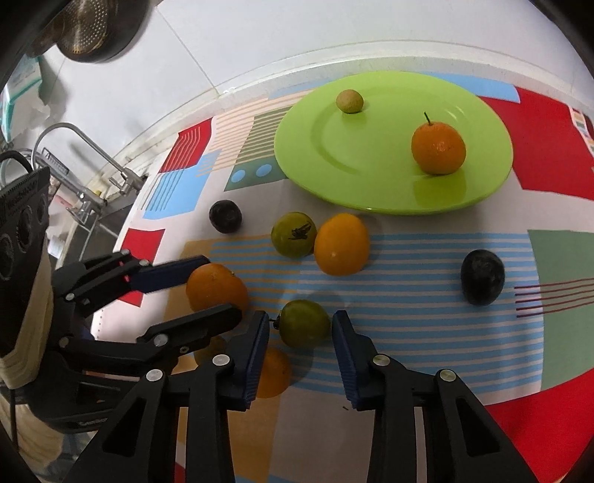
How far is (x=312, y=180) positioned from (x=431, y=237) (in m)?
0.091

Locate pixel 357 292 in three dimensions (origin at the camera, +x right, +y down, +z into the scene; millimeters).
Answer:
(34, 22, 131)

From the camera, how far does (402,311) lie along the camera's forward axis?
11.7 cm

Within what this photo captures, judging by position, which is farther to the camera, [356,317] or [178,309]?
[178,309]

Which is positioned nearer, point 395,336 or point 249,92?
point 395,336

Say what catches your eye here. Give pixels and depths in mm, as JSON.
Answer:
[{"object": "sink faucet", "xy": [128, 180], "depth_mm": 333}, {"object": "small green fruit", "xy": [303, 322], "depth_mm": 111}]

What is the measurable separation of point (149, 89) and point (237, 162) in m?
0.261

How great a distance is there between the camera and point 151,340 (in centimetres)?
8.6

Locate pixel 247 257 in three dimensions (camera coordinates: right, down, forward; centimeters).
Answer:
(-4.0, 0.2, 17.0)

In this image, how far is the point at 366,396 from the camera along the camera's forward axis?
0.205 ft

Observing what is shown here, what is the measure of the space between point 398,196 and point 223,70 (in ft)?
0.999

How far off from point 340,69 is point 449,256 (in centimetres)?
25.3

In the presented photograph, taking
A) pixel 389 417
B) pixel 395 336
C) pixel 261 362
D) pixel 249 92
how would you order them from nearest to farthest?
pixel 389 417, pixel 261 362, pixel 395 336, pixel 249 92

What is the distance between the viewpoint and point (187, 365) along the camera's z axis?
0.487ft

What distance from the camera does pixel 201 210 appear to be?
21.8cm

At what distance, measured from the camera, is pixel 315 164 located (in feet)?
0.558

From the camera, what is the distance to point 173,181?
274mm

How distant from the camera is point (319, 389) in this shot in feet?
0.375
